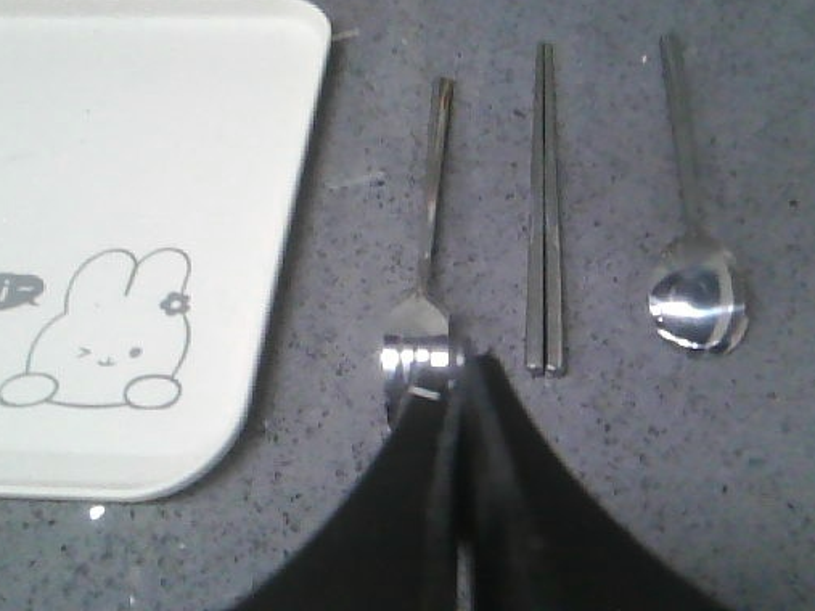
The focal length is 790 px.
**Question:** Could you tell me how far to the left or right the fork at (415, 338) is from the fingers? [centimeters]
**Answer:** 1.7 centimeters left

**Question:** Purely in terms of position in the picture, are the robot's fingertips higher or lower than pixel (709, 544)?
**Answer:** Higher

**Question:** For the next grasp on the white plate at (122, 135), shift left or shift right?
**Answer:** Left

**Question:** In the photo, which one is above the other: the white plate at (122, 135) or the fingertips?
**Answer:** The white plate at (122, 135)

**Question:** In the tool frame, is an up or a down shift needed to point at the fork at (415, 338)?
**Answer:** Down

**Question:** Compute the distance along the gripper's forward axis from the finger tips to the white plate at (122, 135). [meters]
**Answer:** About 0.262 meters

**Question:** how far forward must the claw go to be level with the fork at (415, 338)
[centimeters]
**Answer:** About 16.4 centimeters

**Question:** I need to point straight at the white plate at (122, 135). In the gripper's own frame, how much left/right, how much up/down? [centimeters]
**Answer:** 15.7 centimeters left, then 2.9 centimeters down

